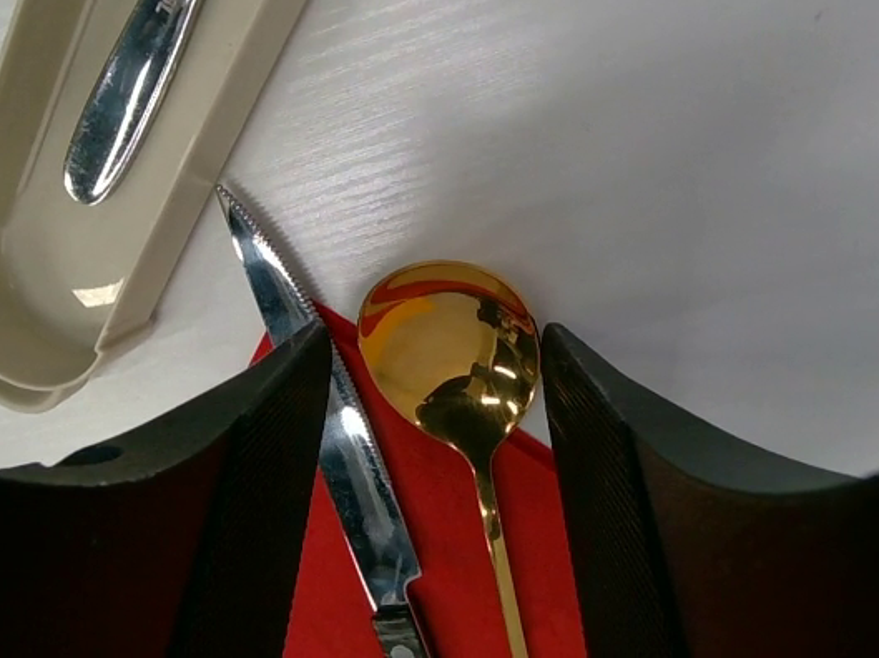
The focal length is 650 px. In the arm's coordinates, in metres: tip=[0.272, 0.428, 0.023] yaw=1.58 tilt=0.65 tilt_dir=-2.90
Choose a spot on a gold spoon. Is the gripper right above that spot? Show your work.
Gold spoon: pixel (447, 334)
Spot straight below the gripper: (432, 337)
Error right in the image ~ 0.005 m
Error up in the image ~ 0.005 m
Image right, in the arm's axes = (cos(yaw), sin(yaw)) = (cos(1.58), sin(1.58)) = (-0.009, 1.000)
Image up, in the arm's axes = (-sin(yaw), cos(yaw)) = (-1.000, -0.009)
Move = error right * image right + error up * image up = 0.005 * (-0.009, 1.000) + 0.005 * (-1.000, -0.009) = (-0.005, 0.005) m
Target = tip + move = (0.272, 0.428) + (-0.005, 0.005) = (0.267, 0.433) m
Distance to move = sqrt((-0.005)**2 + 0.005**2) = 0.007 m
Lined up (within 0.02 m)? 0.007 < 0.02, so yes
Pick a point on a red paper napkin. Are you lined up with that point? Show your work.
Red paper napkin: pixel (454, 595)
Spot straight below the gripper: (432, 337)
Error right in the image ~ 0.004 m
Error up in the image ~ -0.075 m
Image right, in the arm's axes = (cos(yaw), sin(yaw)) = (cos(1.58), sin(1.58)) = (-0.009, 1.000)
Image up, in the arm's axes = (-sin(yaw), cos(yaw)) = (-1.000, -0.009)
Move = error right * image right + error up * image up = 0.004 * (-0.009, 1.000) + (-0.075) * (-1.000, -0.009) = (0.075, 0.005) m
Target = tip + move = (0.272, 0.428) + (0.075, 0.005) = (0.347, 0.433) m
Distance to move = sqrt(0.075**2 + 0.005**2) = 0.075 m
Lined up (within 0.02 m)? 0.075 >= 0.02, so no
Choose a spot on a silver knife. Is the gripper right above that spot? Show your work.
Silver knife: pixel (118, 113)
Spot straight below the gripper: (432, 337)
Error right in the image ~ -0.074 m
Error up in the image ~ 0.050 m
Image right, in the arm's axes = (cos(yaw), sin(yaw)) = (cos(1.58), sin(1.58)) = (-0.009, 1.000)
Image up, in the arm's axes = (-sin(yaw), cos(yaw)) = (-1.000, -0.009)
Move = error right * image right + error up * image up = -0.074 * (-0.009, 1.000) + 0.050 * (-1.000, -0.009) = (-0.049, -0.074) m
Target = tip + move = (0.272, 0.428) + (-0.049, -0.074) = (0.223, 0.354) m
Distance to move = sqrt((-0.049)**2 + (-0.074)**2) = 0.089 m
Lined up (within 0.02 m)? 0.089 >= 0.02, so no
